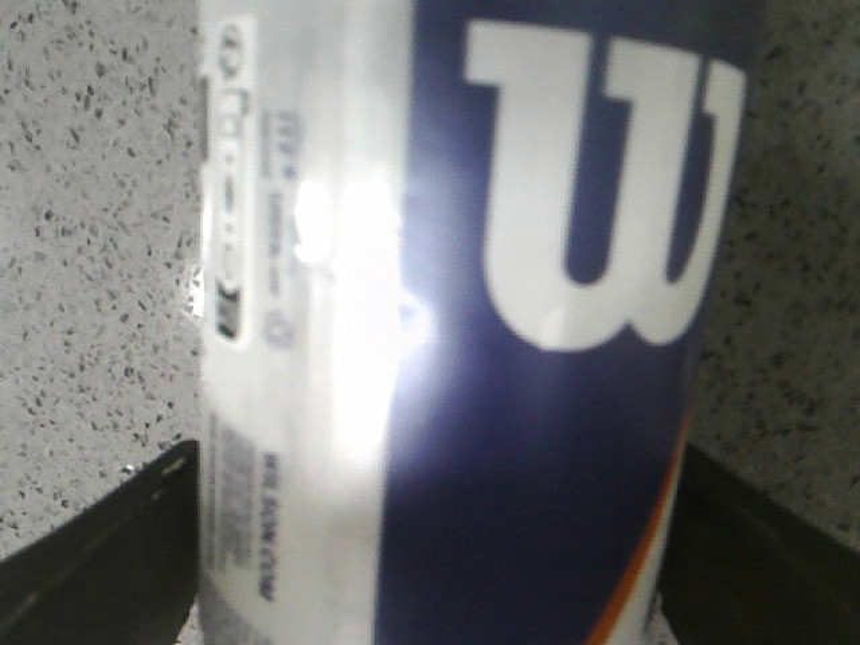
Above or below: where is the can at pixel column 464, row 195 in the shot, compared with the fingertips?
In the shot, the can at pixel column 464, row 195 is above the fingertips.
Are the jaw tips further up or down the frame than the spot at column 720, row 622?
The jaw tips are further up in the frame.
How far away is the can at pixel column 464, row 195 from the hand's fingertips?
My estimate: 7.0 cm.
